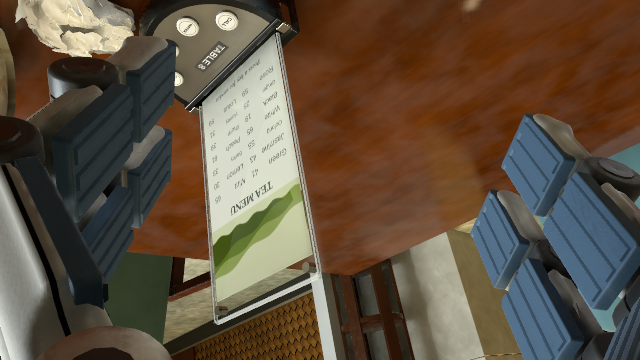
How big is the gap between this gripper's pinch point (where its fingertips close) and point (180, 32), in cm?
20.3

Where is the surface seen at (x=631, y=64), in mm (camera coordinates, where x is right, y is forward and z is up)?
(305, 478, 113)

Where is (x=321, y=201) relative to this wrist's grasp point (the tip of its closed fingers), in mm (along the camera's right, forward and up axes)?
(-4, 489, -34)

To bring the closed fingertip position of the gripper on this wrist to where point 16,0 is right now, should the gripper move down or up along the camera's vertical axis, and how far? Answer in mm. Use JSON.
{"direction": "up", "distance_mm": 104}

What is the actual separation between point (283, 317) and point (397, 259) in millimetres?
966

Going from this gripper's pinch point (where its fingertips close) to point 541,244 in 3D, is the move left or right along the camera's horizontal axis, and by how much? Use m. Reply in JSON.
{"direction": "right", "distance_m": 0.057}

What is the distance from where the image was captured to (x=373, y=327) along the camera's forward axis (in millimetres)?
3084

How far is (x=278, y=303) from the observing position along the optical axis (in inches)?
144.24

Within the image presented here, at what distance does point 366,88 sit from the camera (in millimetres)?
439

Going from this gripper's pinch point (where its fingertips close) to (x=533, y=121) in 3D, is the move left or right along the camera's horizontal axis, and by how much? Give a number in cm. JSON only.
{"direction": "right", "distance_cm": 5.7}

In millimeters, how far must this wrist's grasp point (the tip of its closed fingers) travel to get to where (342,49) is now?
259

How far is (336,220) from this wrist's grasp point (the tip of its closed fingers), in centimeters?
56.0

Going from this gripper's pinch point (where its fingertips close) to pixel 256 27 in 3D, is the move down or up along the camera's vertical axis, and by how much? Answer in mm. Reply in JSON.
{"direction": "up", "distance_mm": 90}

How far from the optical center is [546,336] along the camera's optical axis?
119mm

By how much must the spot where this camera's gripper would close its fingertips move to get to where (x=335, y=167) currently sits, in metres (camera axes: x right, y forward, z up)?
(0.012, 0.413, 0.008)

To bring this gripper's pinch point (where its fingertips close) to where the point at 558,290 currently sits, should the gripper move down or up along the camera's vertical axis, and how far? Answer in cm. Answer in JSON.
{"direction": "down", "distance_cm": 3.4}

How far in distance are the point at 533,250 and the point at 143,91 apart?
0.371 ft

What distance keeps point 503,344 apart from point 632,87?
9.255ft

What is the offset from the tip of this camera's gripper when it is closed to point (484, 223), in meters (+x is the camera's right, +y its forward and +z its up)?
(0.048, 0.012, -0.020)

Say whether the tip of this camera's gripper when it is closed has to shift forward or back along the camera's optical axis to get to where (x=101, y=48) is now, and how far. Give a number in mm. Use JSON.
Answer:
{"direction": "forward", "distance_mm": 164}
